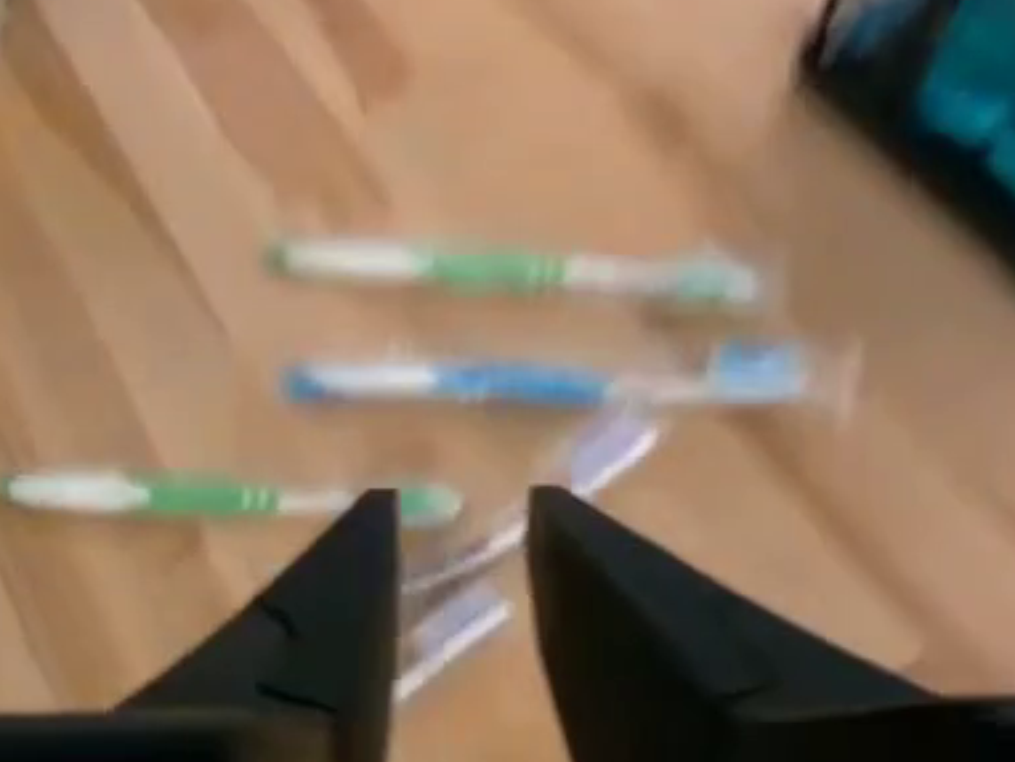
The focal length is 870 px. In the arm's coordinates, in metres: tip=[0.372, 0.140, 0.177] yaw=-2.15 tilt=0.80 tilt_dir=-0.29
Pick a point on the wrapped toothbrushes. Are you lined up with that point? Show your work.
Wrapped toothbrushes: pixel (498, 266)
Where the gripper would land if lowered straight down: (593, 661)
Offset right in the picture: about -0.023 m
Offset up in the picture: about 0.143 m
Picture right, in the arm's axes = (cos(yaw), sin(yaw)) = (cos(-2.15), sin(-2.15)) = (-0.547, -0.837)
Picture up, in the arm's axes = (-sin(yaw), cos(yaw)) = (0.837, -0.547)
Move = offset right * picture right + offset up * picture up = -0.023 * (-0.547, -0.837) + 0.143 * (0.837, -0.547) = (0.132, -0.059) m
New position = tip + move = (0.372, 0.140) + (0.132, -0.059) = (0.504, 0.081) m
Distance to move = sqrt(0.132^2 + (-0.059)^2) = 0.145 m
Lined up (within 0.02 m)? 0.145 >= 0.02, so no
